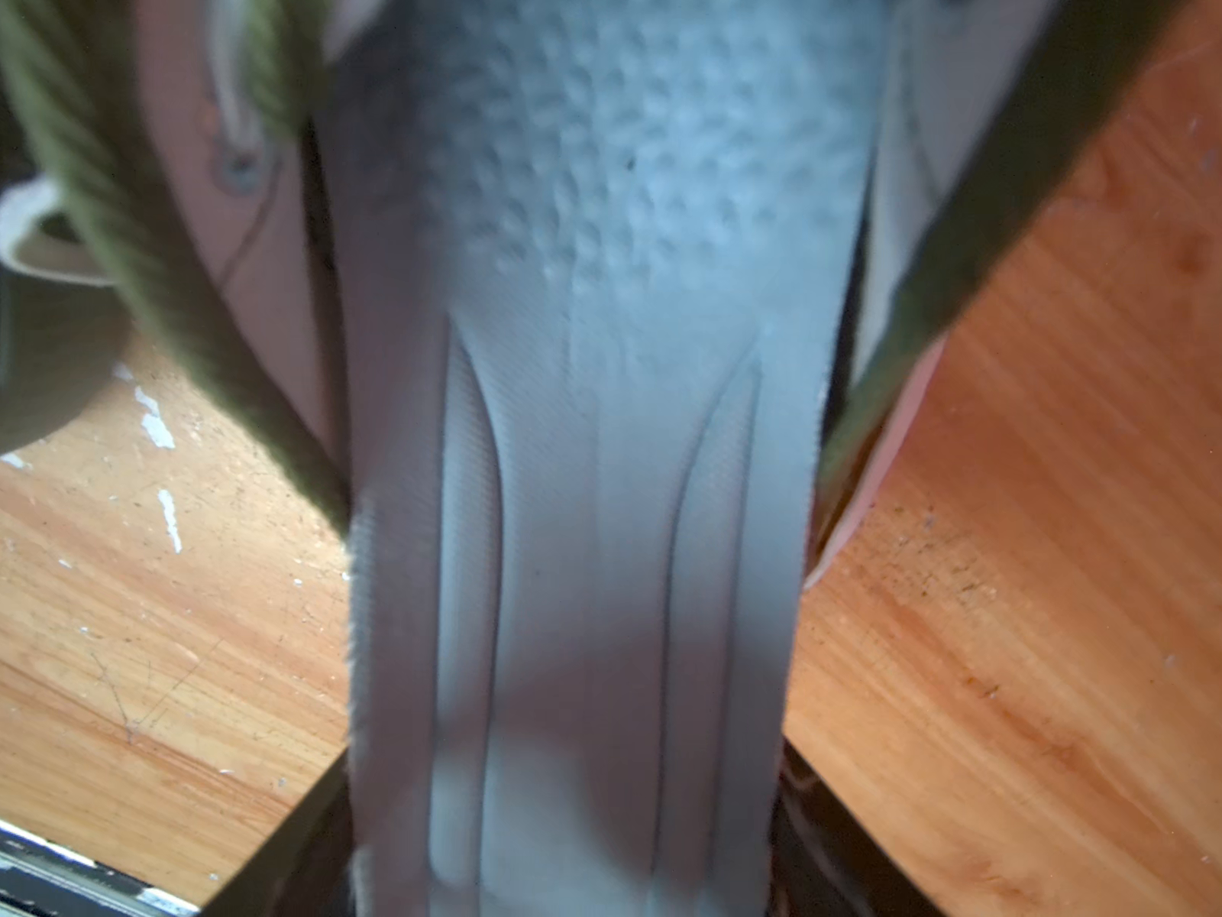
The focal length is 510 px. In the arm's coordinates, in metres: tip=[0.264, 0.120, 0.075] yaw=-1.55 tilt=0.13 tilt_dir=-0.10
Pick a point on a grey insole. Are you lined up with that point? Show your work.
Grey insole: at (596, 170)
Where the gripper would land: (568, 553)
Gap right in the image ≈ 0.002 m
Gap up in the image ≈ 0.087 m
Image right, in the arm's axes = (cos(yaw), sin(yaw)) = (cos(-1.55), sin(-1.55)) = (0.021, -1.000)
Image up, in the arm's axes = (-sin(yaw), cos(yaw)) = (1.000, 0.021)
Move = gap right × image right + gap up × image up = 0.002 × (0.021, -1.000) + 0.087 × (1.000, 0.021) = (0.087, 0.000) m
Goal = tip + move = (0.264, 0.120) + (0.087, 0.000) = (0.351, 0.120) m
Distance to move = √(0.087² + 0.000²) = 0.087 m
Lined up (within 0.02 m)? 0.087 ≥ 0.02, so no
